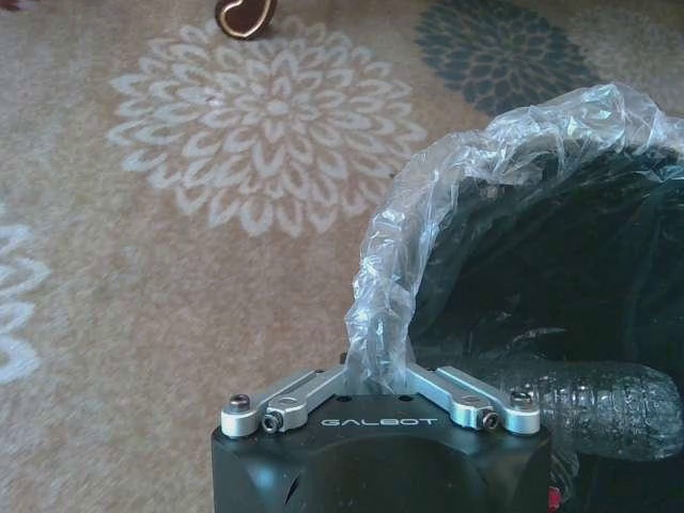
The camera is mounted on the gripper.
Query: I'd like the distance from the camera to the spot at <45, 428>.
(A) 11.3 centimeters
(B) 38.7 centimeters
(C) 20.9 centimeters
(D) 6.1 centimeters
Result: B
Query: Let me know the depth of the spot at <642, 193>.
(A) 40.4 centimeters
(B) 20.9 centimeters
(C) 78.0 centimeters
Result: B
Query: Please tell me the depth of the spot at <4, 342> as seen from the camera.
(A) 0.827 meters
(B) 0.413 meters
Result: B
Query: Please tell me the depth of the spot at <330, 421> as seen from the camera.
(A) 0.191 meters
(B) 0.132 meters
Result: B
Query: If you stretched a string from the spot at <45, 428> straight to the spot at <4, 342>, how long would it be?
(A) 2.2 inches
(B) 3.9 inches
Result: B
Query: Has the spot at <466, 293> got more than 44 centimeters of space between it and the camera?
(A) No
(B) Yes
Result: A
